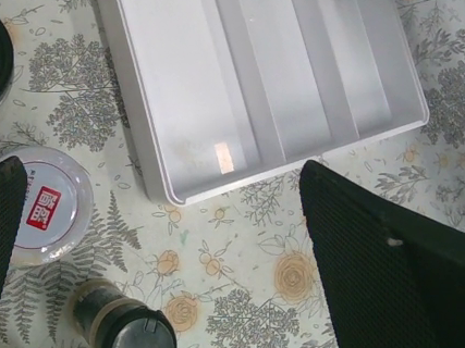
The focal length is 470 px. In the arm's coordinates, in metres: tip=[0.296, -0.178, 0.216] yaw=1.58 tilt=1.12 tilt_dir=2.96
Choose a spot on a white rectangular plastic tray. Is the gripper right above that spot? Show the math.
White rectangular plastic tray: at (262, 60)
Where the gripper would land: (88, 182)
Error right in the image: about 0.172 m
Error up in the image: about 0.117 m
Image right, in the arm's axes = (cos(yaw), sin(yaw)) = (cos(1.58), sin(1.58)) = (-0.009, 1.000)
Image up, in the arm's axes = (-sin(yaw), cos(yaw)) = (-1.000, -0.009)
Move = error right * image right + error up * image up = 0.172 * (-0.009, 1.000) + 0.117 * (-1.000, -0.009) = (-0.119, 0.171) m
Target = tip + move = (0.296, -0.178) + (-0.119, 0.171) = (0.177, -0.007) m
Distance to move = sqrt((-0.119)^2 + 0.171^2) = 0.208 m
Lined up (within 0.02 m)? 0.208 >= 0.02, so no
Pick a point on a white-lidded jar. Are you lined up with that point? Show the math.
White-lidded jar: at (58, 201)
Where the gripper would land: (88, 182)
Error right in the image: about -0.016 m
Error up in the image: about -0.010 m
Image right, in the arm's axes = (cos(yaw), sin(yaw)) = (cos(1.58), sin(1.58)) = (-0.009, 1.000)
Image up, in the arm's axes = (-sin(yaw), cos(yaw)) = (-1.000, -0.009)
Move = error right * image right + error up * image up = -0.016 * (-0.009, 1.000) + (-0.010) * (-1.000, -0.009) = (0.010, -0.016) m
Target = tip + move = (0.296, -0.178) + (0.010, -0.016) = (0.306, -0.194) m
Distance to move = sqrt(0.010^2 + (-0.016)^2) = 0.019 m
Lined up (within 0.02 m)? 0.019 < 0.02, so yes
